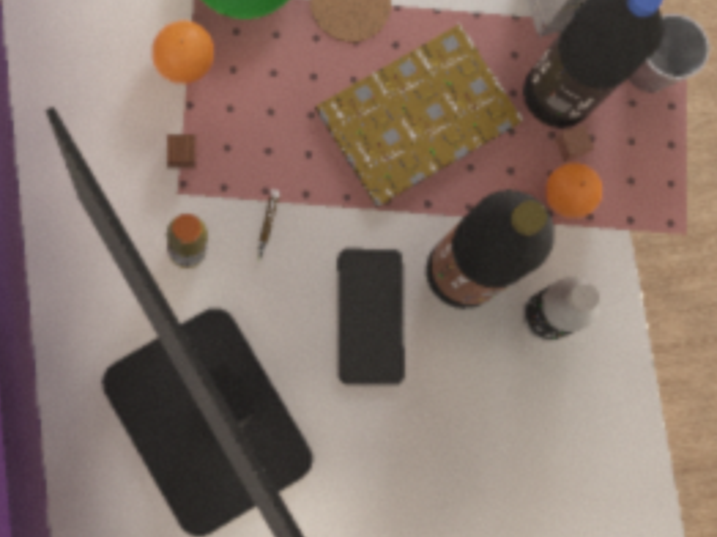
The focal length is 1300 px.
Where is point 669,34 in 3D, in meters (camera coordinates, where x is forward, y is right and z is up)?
(1.572, 0.365, 0.277)

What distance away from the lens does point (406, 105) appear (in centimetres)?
155.2

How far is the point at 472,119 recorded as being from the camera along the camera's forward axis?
5.114 feet

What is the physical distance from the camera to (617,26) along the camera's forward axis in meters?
1.325

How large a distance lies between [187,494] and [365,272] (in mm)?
324

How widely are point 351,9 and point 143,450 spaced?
58.0cm

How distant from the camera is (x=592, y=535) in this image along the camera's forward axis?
1509 millimetres

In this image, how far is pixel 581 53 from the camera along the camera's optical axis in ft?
4.525

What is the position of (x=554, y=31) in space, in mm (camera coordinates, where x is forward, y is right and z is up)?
(1599, 236, 287)

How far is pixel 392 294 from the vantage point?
151.9 cm

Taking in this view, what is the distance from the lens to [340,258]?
1.518 m

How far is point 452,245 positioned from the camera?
4.526 ft
